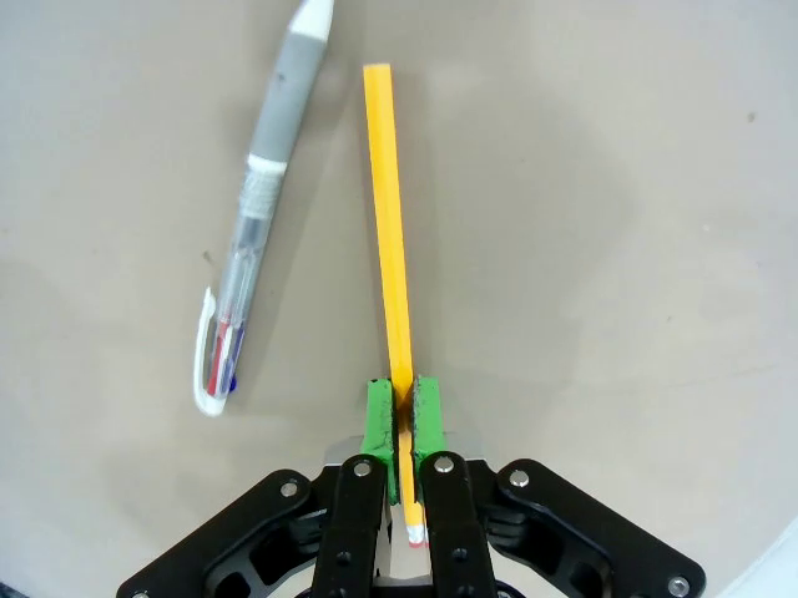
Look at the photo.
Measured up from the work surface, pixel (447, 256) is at 0.0 cm.
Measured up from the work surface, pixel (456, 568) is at 8.6 cm.
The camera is 12.9 cm above the work surface.
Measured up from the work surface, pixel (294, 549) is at 6.9 cm.
